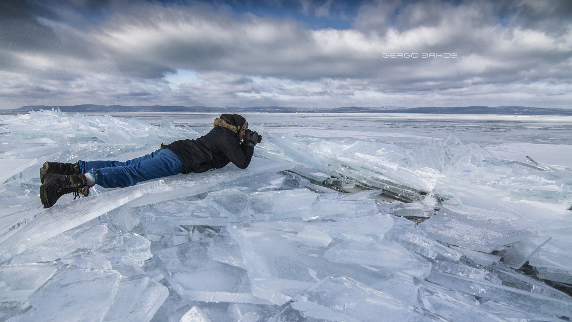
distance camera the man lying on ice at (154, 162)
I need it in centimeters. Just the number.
208
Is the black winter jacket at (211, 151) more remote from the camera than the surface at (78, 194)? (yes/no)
Yes.
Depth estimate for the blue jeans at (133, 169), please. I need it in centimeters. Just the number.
200
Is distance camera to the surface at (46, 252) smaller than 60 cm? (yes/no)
No.
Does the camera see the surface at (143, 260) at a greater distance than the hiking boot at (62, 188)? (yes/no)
No.
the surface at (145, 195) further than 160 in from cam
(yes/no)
No.
